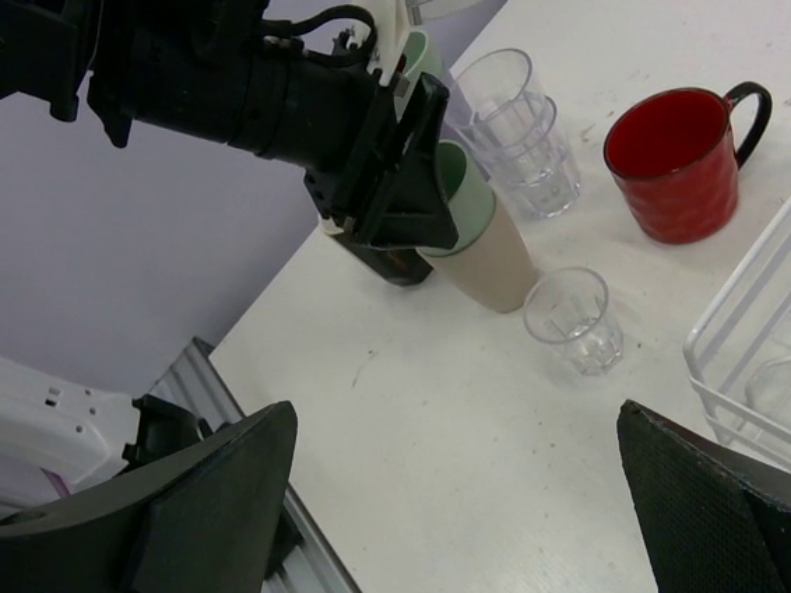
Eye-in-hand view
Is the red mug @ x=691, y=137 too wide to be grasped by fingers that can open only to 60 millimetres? Yes.
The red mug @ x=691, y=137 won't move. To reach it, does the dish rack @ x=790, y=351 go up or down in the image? Up.
